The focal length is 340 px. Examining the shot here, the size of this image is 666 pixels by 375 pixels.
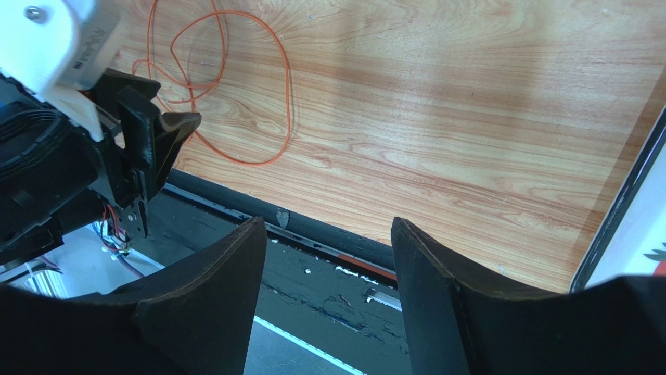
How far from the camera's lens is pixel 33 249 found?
14.77 inches

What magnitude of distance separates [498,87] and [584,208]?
0.282ft

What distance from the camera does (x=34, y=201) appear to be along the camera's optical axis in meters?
0.172

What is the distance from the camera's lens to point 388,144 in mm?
236

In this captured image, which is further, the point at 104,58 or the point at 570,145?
the point at 570,145

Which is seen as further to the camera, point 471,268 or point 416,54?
point 416,54

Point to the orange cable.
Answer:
[288,94]

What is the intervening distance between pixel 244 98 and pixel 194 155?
9.9 centimetres

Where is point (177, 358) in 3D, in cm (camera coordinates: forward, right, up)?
(6.6, -3.0, -3.4)

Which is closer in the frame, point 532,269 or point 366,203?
point 532,269

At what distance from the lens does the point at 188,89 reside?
31.2cm

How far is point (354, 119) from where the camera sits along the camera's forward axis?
0.242 metres

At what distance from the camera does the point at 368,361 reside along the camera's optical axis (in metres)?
0.324

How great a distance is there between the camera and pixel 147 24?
30.6 centimetres

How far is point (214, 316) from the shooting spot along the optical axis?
85mm

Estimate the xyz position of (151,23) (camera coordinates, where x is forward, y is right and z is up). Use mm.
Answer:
(303, -162, 149)

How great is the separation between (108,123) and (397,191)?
0.606 ft

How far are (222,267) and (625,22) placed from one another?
0.204 metres
